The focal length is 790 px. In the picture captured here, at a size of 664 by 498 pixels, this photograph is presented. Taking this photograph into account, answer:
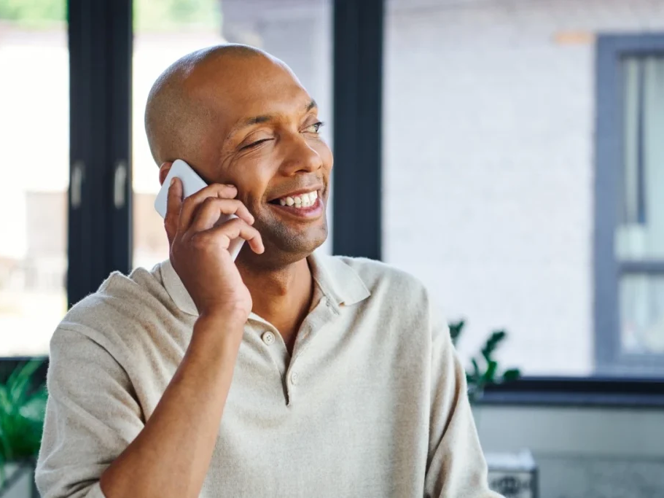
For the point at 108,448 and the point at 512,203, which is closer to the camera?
the point at 108,448

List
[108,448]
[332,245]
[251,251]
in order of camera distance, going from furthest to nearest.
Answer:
1. [332,245]
2. [251,251]
3. [108,448]

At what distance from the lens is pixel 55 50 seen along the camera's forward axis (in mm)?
3040

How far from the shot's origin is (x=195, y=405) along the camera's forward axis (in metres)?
1.01

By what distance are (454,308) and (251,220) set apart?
210 cm

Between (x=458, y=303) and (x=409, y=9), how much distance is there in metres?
1.18

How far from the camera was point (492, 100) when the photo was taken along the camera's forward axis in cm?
308

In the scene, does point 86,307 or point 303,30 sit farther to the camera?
point 303,30

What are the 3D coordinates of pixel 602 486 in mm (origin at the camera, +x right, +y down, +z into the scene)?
(955, 839, 2799)

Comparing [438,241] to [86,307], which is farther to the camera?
[438,241]

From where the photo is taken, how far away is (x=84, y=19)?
2987mm

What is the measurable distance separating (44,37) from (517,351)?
220 cm

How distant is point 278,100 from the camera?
4.01 ft

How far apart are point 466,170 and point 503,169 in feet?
0.47

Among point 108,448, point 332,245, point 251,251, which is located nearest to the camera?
point 108,448

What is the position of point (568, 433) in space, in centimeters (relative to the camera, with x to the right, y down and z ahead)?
(84, 66, 283)

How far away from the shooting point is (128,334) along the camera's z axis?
1.14m

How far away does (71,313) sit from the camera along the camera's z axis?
3.82 feet

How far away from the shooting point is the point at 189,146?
1263 millimetres

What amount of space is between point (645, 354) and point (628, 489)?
548 mm

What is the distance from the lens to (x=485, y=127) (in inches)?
121

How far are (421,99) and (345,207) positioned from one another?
54 centimetres

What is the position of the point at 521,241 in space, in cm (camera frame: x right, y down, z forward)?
(74, -3, 309)
